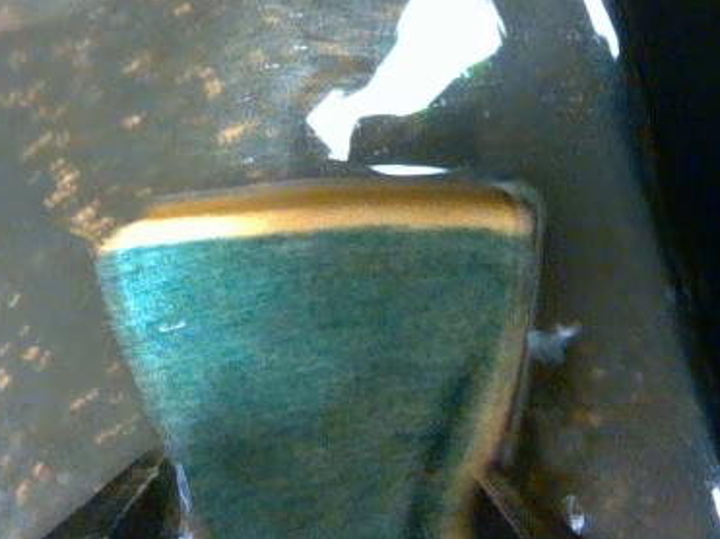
| measured depth of the surface at 224,227 | 78 mm |
| distance camera to the surface at 313,423 | 84 mm |
| which farther the surface at 80,400 or the surface at 484,373 | The surface at 80,400 |
| direct distance the surface at 606,185–the surface at 470,49 | 30 mm |
| lens-to-surface at 255,355 distance | 81 mm |
| the surface at 606,185 camera depth | 99 mm |
| the surface at 80,400 / the surface at 224,227 distance | 52 mm |
